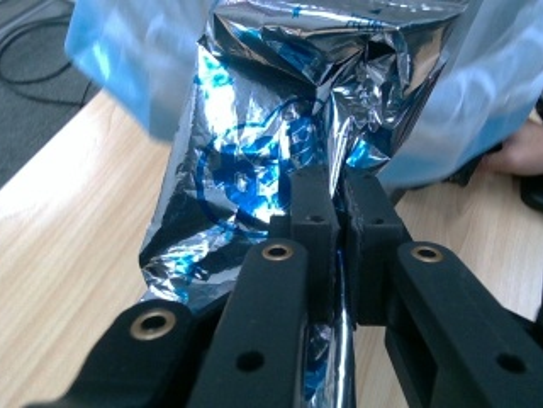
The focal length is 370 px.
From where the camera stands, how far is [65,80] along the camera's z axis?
142.1cm

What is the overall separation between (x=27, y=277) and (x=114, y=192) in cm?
11.9

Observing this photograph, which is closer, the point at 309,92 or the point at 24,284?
the point at 309,92

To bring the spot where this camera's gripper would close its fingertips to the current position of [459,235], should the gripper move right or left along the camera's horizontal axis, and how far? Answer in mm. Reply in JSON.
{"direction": "right", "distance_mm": 197}

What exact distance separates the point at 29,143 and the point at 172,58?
1.351 m

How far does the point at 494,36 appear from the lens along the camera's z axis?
0.212 metres

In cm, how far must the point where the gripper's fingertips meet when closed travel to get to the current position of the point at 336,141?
3.0

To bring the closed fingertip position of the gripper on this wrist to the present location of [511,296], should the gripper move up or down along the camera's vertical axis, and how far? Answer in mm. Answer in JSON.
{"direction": "down", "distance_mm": 93}

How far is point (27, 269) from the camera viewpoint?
398 millimetres

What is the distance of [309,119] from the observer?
0.418 feet

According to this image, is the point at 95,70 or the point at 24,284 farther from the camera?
the point at 24,284

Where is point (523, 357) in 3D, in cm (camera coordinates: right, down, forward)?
(3.5, 2.2, 4.8)

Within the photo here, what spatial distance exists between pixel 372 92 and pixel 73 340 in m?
0.364

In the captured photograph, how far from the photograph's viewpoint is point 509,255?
15.52 inches

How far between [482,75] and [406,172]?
0.179ft

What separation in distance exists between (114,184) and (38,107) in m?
1.150

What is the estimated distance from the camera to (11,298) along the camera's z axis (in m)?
0.384

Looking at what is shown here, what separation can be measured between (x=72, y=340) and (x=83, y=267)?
0.072 meters

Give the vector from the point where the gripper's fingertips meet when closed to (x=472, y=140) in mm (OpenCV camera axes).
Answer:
(73, -36, 52)

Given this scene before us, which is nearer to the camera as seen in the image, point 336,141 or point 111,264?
point 336,141

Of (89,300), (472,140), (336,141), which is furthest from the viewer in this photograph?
(89,300)

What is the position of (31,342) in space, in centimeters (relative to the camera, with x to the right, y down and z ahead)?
(-22.2, 12.9, 36.2)

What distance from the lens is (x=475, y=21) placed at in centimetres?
23.1

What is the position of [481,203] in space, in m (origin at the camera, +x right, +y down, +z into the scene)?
(0.258, -0.001, 0.429)

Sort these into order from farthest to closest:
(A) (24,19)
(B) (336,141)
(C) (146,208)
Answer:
(A) (24,19)
(C) (146,208)
(B) (336,141)

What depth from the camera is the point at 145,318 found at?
0.064 m

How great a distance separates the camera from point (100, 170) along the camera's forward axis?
45.8 cm
